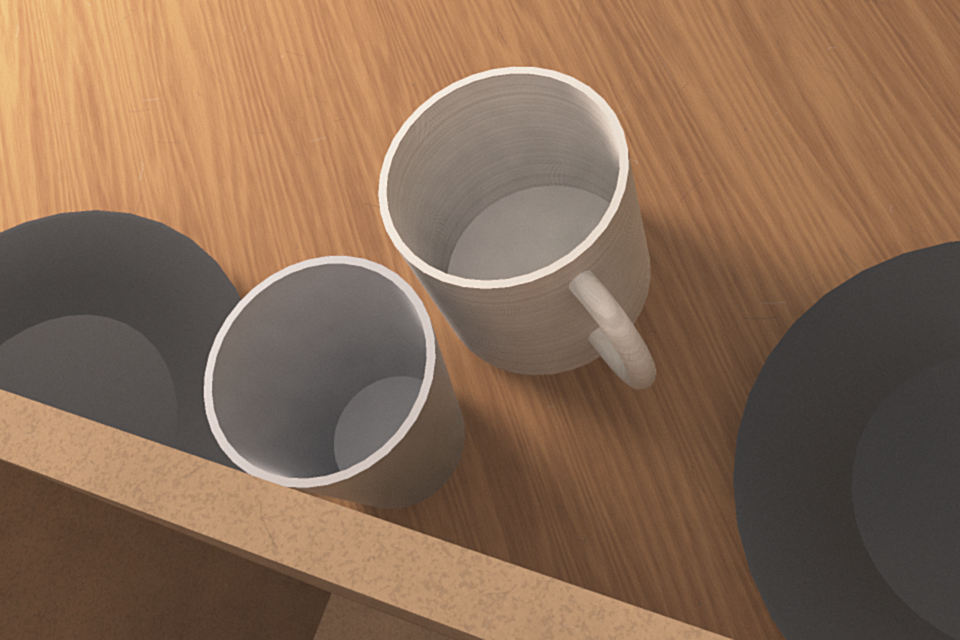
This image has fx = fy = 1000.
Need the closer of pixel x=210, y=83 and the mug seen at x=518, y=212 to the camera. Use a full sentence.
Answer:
Weighing pixel x=210, y=83 against the mug seen at x=518, y=212 for camera distance, the nearer is the mug seen at x=518, y=212.
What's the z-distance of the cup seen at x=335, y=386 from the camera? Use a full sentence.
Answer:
The z-distance from the camera to the cup seen at x=335, y=386 is 415 mm.
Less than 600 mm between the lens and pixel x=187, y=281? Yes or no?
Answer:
yes
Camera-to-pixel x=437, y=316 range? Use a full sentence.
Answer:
The depth of pixel x=437, y=316 is 437 mm.
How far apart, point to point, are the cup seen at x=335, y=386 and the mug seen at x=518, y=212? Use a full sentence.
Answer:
As the crow flies, the cup seen at x=335, y=386 to the mug seen at x=518, y=212 is 111 mm.
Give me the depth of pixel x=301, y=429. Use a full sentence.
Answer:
In this image, the depth of pixel x=301, y=429 is roughly 398 mm.
